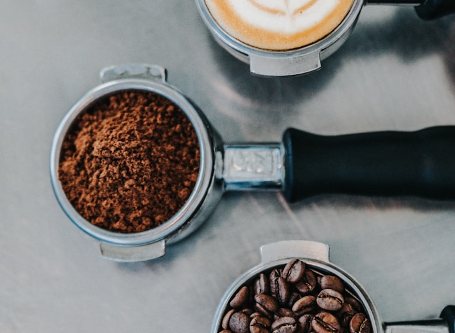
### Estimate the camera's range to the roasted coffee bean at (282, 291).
Relative to the camera, the roasted coffee bean at (282, 291) sits at a depth of 290mm.

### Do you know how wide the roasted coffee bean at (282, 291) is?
The width across the roasted coffee bean at (282, 291) works out to 7mm.

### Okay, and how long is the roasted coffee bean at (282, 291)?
At full length, the roasted coffee bean at (282, 291) measures close to 11mm.

